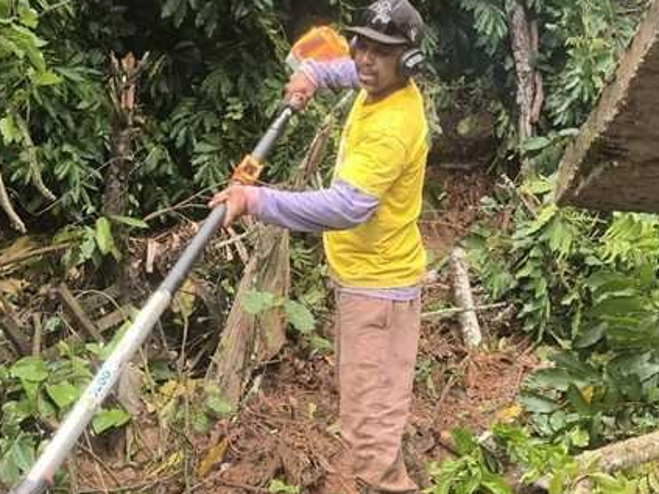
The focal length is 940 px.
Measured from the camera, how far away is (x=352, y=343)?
3023 mm

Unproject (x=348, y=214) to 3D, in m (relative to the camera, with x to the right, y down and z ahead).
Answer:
(0.05, -0.09, 2.71)

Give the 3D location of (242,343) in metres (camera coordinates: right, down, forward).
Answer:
(-0.36, 0.40, 3.87)

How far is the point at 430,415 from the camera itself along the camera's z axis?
13.7ft

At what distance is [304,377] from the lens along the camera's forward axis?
14.1 feet

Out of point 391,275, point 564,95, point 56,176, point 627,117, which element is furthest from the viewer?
point 564,95

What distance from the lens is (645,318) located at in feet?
10.2

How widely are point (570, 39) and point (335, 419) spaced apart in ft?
9.15

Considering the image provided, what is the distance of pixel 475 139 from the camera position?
6.31m

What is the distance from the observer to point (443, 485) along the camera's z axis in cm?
267

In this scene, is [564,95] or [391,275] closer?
[391,275]

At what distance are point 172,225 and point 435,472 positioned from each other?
247cm

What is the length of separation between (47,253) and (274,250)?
38.6 inches

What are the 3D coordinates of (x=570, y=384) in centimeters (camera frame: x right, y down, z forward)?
(82, 46, 318)

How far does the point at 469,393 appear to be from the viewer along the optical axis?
14.5 feet

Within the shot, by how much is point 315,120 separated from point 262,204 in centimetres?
221

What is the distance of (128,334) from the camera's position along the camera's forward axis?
2.29m

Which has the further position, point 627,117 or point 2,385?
point 2,385

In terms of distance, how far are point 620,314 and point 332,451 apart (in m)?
1.35

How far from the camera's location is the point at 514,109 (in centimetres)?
600

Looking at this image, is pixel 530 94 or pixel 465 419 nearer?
pixel 465 419

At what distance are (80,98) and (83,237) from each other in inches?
49.2

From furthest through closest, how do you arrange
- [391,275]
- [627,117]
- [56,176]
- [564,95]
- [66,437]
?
[564,95] → [56,176] → [391,275] → [66,437] → [627,117]
